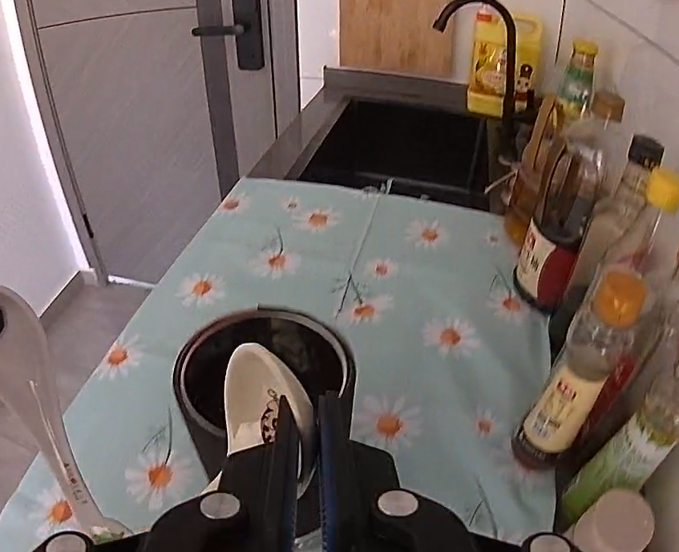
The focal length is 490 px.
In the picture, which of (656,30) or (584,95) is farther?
(584,95)

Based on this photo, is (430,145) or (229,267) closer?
(229,267)

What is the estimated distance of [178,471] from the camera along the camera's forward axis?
1.277 feet

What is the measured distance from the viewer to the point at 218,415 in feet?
1.02

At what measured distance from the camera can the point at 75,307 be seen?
1.79 m

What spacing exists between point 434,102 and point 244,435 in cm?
103.4

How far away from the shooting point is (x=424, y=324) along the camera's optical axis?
0.53m

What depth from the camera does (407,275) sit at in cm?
59.6

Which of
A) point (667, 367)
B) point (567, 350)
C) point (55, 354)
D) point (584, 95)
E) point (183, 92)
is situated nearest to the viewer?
point (667, 367)

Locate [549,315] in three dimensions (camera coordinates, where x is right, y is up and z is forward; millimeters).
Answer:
(249, -45, 544)

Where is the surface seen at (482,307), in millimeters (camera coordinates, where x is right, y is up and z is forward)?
(167, -36, 554)

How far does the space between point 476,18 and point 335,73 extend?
35.8cm

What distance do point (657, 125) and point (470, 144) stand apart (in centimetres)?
64.9

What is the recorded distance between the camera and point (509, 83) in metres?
0.88

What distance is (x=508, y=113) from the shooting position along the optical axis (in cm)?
91.9

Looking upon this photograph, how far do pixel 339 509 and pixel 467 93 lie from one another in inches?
42.87

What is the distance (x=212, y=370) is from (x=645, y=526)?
0.32 meters

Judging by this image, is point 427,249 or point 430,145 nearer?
point 427,249

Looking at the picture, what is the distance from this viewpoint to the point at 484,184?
3.494ft

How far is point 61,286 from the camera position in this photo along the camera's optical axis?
1.75m

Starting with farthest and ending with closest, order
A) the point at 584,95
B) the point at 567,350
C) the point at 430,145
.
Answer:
the point at 430,145 → the point at 584,95 → the point at 567,350

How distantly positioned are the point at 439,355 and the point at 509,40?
2.145 ft

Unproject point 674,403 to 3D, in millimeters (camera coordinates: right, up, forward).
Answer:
(214, -78, 251)
